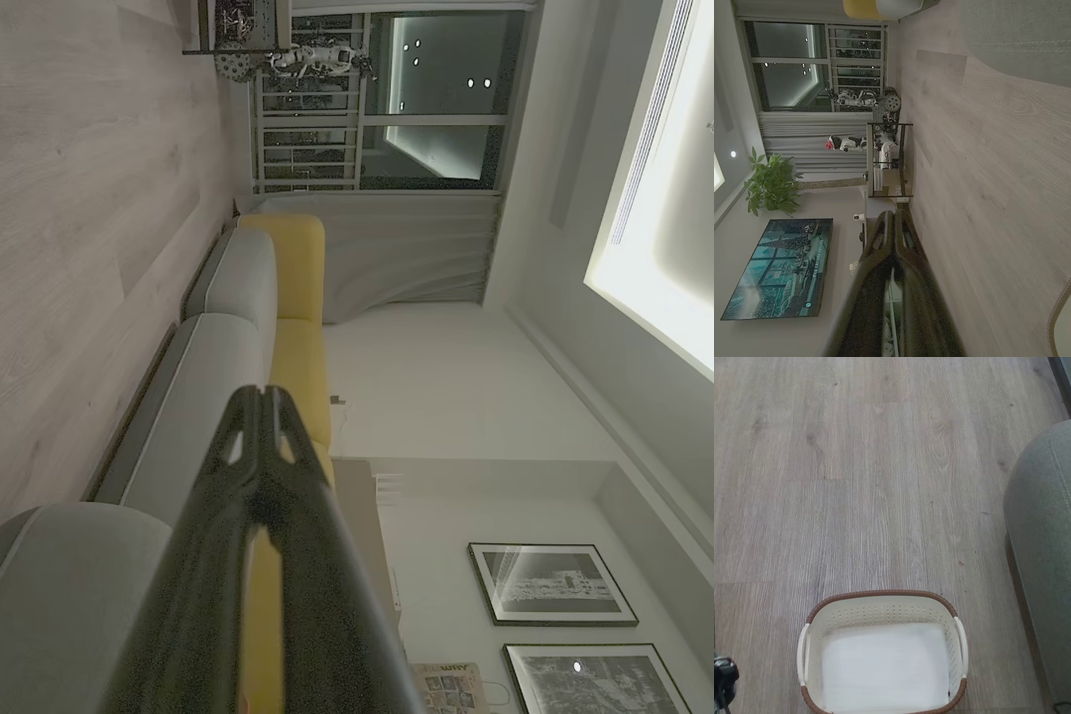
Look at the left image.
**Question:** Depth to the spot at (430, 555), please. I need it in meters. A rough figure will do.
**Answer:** Somewhere near 2.46 meters.

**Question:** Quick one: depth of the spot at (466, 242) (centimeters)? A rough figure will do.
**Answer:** Roughly 405 centimeters from the viewpoint.

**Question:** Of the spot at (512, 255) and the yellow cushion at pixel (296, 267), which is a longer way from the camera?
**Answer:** The more distant is the spot at (512, 255).

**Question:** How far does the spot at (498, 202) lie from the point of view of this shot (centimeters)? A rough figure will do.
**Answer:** It's 399 centimeters away.

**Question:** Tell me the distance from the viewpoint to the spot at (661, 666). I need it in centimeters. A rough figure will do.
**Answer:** Its depth is about 218 centimeters.

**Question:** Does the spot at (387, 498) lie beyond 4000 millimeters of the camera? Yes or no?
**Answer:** No

